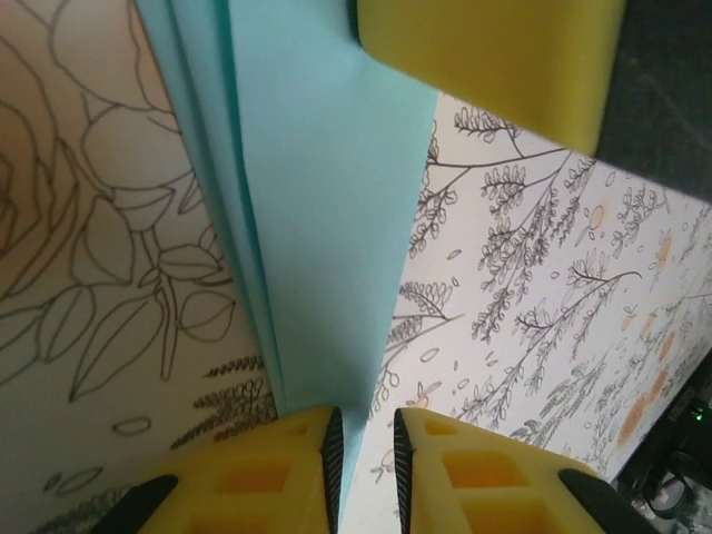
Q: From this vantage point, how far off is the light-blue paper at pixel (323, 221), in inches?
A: 3.1 inches.
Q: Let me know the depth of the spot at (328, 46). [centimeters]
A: It's about 6.7 centimeters away.
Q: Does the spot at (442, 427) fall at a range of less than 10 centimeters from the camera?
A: Yes.
